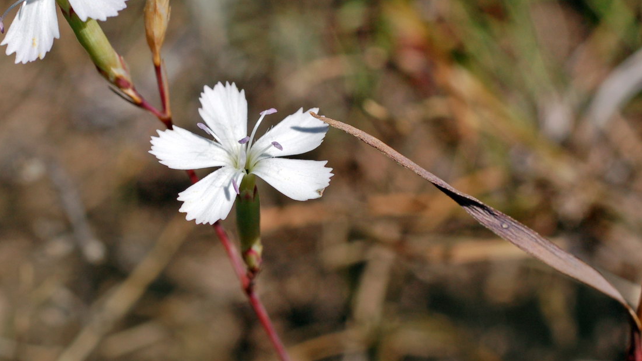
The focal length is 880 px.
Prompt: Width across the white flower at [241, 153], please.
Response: 0.020 m

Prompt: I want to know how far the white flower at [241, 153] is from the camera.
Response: 0.106 m

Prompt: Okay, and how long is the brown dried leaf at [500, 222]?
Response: 0.043 m

